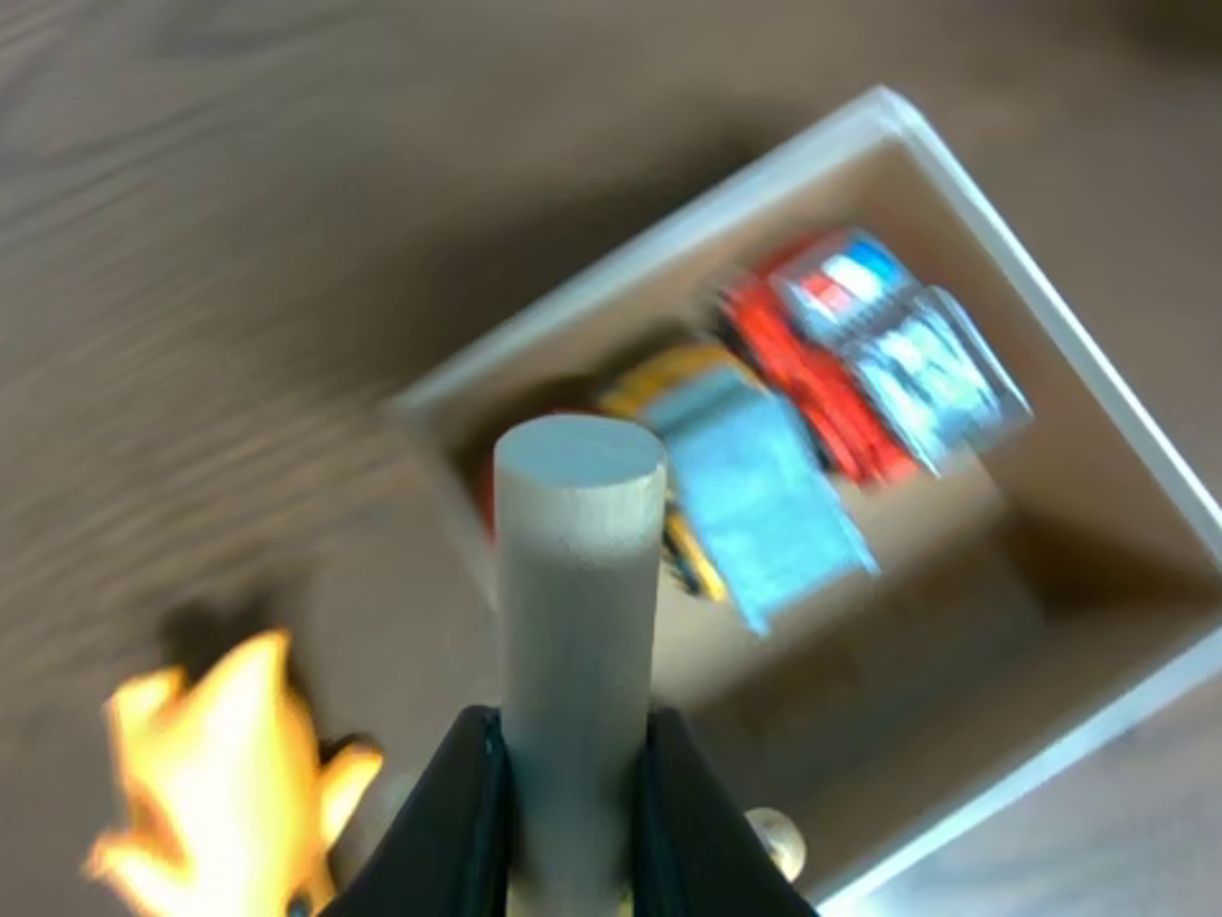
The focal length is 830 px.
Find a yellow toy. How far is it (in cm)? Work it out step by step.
Location: (240, 806)
Edges: (114, 762), (362, 790)
Size in the image = sqrt((362 - 114)**2 + (790 - 762)**2) = 250 px
True size ~ 8.7 cm
Depth = focal length * true size / size in the image = 830 * 8.7 / 250 = 28.9 cm
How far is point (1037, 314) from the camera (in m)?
0.243
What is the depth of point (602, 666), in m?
0.077
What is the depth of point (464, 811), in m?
0.069
